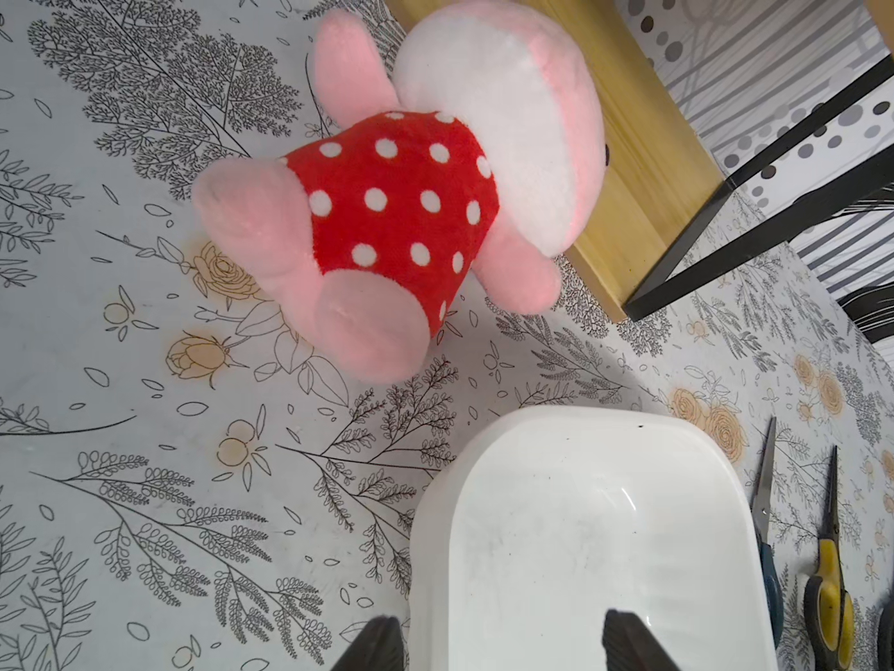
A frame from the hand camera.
The straight-line distance between the gripper tips and the yellow-black scissors at [828, 602] is 337 millimetres.
